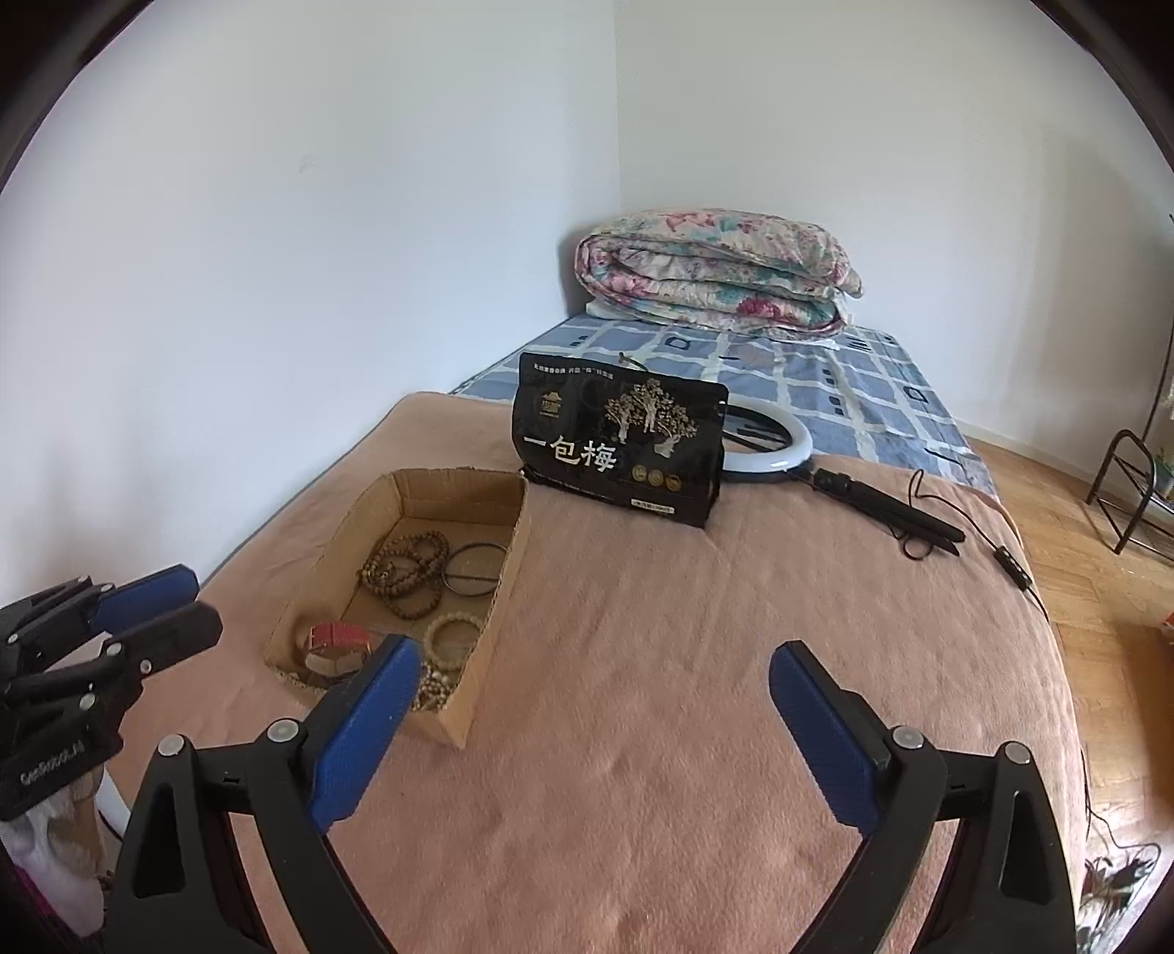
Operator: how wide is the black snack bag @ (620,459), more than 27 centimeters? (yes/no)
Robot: no
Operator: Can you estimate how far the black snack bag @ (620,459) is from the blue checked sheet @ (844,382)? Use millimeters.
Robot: It's about 659 millimeters.
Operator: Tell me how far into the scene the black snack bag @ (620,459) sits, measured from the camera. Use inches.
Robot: The black snack bag @ (620,459) sits about 18.6 inches away.
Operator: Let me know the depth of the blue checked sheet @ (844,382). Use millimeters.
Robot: It's about 827 millimeters away.
